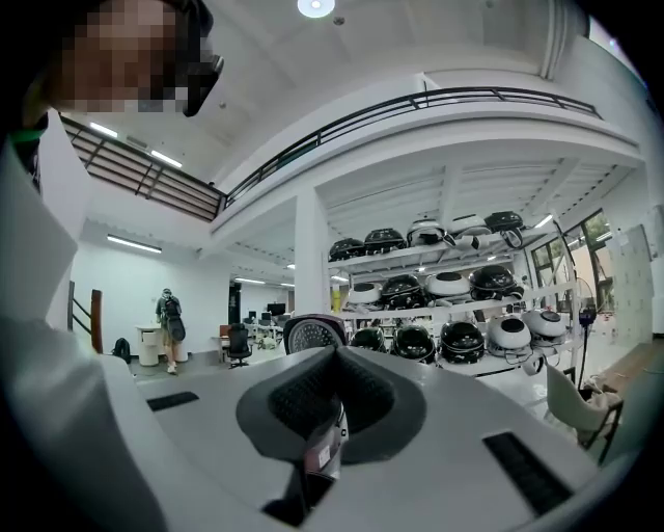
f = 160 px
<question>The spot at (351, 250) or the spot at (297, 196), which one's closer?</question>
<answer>the spot at (351, 250)</answer>
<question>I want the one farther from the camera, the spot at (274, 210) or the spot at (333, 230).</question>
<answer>the spot at (333, 230)</answer>
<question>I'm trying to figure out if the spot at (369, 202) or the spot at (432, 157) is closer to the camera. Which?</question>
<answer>the spot at (432, 157)</answer>
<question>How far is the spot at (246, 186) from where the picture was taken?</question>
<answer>about 2.62 m</answer>
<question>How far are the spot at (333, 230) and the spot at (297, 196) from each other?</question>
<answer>about 1.44 m</answer>
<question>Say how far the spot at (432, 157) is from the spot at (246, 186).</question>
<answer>about 3.08 m</answer>
